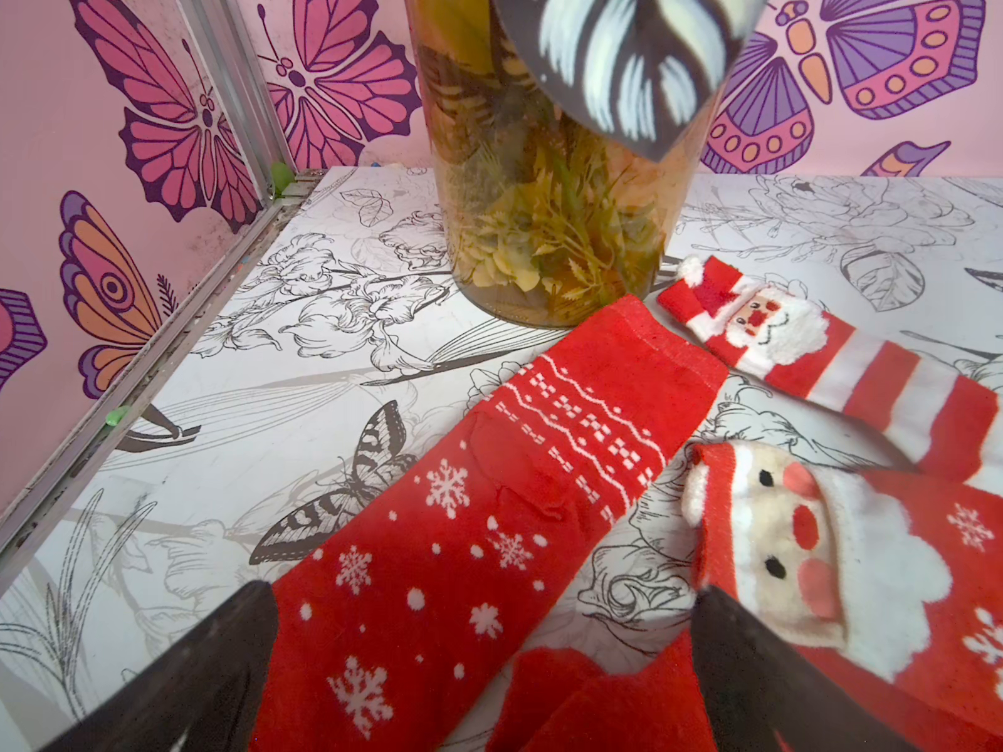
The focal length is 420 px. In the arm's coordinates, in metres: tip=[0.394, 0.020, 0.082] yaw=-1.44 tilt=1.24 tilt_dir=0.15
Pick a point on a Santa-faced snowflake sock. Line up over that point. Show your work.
Santa-faced snowflake sock: at (410, 606)
Spot straight below the gripper: (493, 675)
Gap right in the picture: about -0.031 m
Gap up in the picture: about 0.019 m
Picture right, in the arm's axes = (cos(yaw), sin(yaw)) = (cos(-1.44), sin(-1.44)) = (0.130, -0.991)
Picture up, in the arm's axes = (-sin(yaw), cos(yaw)) = (0.991, 0.130)
Move = gap right * picture right + gap up * picture up = -0.031 * (0.130, -0.991) + 0.019 * (0.991, 0.130) = (0.015, 0.033) m
Target = tip + move = (0.394, 0.020) + (0.015, 0.033) = (0.409, 0.053) m
Distance to move = sqrt(0.015^2 + 0.033^2) = 0.036 m
Lined up before moving (within 0.02 m)? 0.036 >= 0.02, so no
